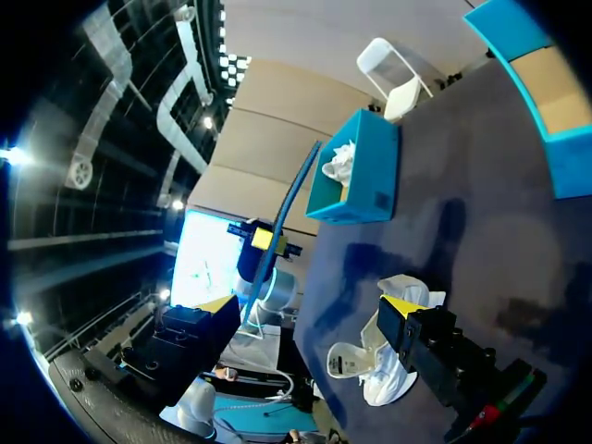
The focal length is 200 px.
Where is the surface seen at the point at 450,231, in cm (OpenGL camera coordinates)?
(26.2, -0.8, -29.2)

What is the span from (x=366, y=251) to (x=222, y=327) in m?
0.52

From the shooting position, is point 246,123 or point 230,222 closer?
point 230,222

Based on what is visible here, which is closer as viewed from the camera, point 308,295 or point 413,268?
point 413,268

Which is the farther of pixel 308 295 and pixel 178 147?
pixel 178 147

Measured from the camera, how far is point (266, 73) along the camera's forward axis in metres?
1.98

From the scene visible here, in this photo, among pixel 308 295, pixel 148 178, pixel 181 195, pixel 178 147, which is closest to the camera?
pixel 308 295

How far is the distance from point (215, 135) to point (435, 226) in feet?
21.01

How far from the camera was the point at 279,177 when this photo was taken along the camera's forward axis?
7.712 ft

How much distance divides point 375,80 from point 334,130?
1190 mm

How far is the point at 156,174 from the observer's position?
154.48 inches

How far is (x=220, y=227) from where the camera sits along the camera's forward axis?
5.870ft

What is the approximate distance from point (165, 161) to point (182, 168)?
2.653 feet

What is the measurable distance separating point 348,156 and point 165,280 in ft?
22.02

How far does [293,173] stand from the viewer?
7.829ft

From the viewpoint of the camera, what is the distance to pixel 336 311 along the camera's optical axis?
0.64 m

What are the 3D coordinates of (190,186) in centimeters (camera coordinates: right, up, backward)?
(-379.2, 131.0, -528.3)

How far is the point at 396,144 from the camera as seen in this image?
19.59 inches

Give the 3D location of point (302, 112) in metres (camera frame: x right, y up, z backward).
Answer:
(-0.095, 1.517, -2.252)

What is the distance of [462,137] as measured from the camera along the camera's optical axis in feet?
0.90

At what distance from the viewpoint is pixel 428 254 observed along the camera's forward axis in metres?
0.33

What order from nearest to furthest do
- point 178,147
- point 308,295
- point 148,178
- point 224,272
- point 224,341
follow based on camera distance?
point 224,341 → point 308,295 → point 224,272 → point 148,178 → point 178,147

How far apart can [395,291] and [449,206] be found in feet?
0.65
